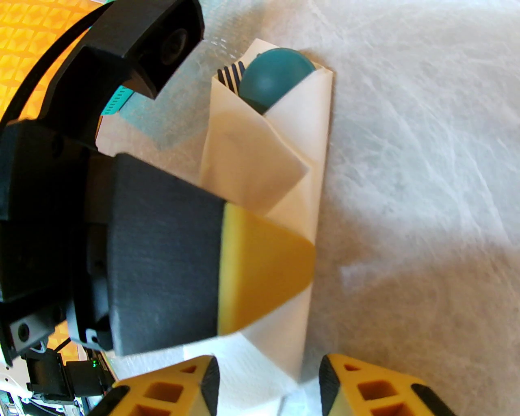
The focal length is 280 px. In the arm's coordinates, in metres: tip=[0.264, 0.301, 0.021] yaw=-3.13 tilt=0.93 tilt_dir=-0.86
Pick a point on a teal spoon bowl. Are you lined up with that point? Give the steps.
Teal spoon bowl: at (278, 70)
Spot straight below the gripper: (288, 352)
Gap right in the picture ≈ 0.008 m, after correcting for the viewing angle (in raw pixels, the point is left of the landing spot)
Gap up in the picture ≈ 0.116 m
Picture right, in the arm's axes = (cos(yaw), sin(yaw)) = (cos(-3.13), sin(-3.13)) = (-1.000, -0.012)
Picture up, in the arm's axes = (-sin(yaw), cos(yaw)) = (0.012, -1.000)
Move = gap right * picture right + gap up * picture up = 0.008 * (-1.000, -0.012) + 0.116 * (0.012, -1.000) = (-0.007, -0.116) m
New position = tip + move = (0.264, 0.301) + (-0.007, -0.116) = (0.257, 0.185) m
Length of the move = sqrt((-0.007)^2 + (-0.116)^2) = 0.116 m
Lined up (within 0.02 m)? 0.116 >= 0.02, so no
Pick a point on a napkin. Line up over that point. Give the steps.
Napkin: at (264, 163)
Spot straight below the gripper: (288, 352)
Gap right in the picture ≈ -0.006 m
Gap up in the picture ≈ 0.076 m
Picture right, in the arm's axes = (cos(yaw), sin(yaw)) = (cos(-3.13), sin(-3.13)) = (-1.000, -0.012)
Picture up, in the arm's axes = (-sin(yaw), cos(yaw)) = (0.012, -1.000)
Move = gap right * picture right + gap up * picture up = -0.006 * (-1.000, -0.012) + 0.076 * (0.012, -1.000) = (0.007, -0.076) m
New position = tip + move = (0.264, 0.301) + (0.007, -0.076) = (0.271, 0.225) m
Length of the move = sqrt(0.007^2 + (-0.076)^2) = 0.076 m
Lined up before moving (within 0.02 m)? 0.076 >= 0.02, so no
